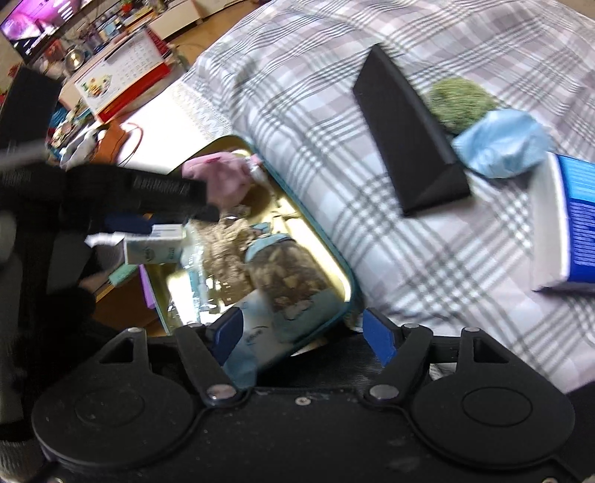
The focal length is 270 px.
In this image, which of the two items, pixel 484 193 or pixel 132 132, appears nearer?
pixel 484 193

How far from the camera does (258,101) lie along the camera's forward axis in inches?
13.41

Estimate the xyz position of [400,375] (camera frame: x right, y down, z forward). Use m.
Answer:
(0.024, 0.033, 0.061)

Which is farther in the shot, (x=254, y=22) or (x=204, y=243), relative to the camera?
(x=254, y=22)

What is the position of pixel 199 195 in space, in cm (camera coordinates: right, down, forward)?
(-5.9, -2.7, 14.5)

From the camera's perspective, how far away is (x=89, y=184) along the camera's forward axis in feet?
0.314

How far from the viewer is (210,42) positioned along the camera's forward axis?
145.0 cm

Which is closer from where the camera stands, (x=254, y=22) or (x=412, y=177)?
(x=412, y=177)

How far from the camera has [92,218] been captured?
11.4 centimetres

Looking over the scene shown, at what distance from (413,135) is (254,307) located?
0.685 ft

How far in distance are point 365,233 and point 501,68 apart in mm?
317

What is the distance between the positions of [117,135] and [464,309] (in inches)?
29.22

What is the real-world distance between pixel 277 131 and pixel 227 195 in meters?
0.098

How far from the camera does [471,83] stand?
0.191 m

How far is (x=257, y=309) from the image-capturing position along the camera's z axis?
26.1 centimetres

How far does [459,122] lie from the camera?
0.640 ft

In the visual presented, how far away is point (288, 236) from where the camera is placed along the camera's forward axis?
0.277m

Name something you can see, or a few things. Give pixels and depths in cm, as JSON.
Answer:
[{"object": "light blue mask", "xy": [502, 143], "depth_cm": 16.7}, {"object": "green fuzzy ball", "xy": [461, 99], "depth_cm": 18.6}, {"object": "black wedge-shaped case", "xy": [405, 138], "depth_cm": 19.6}]
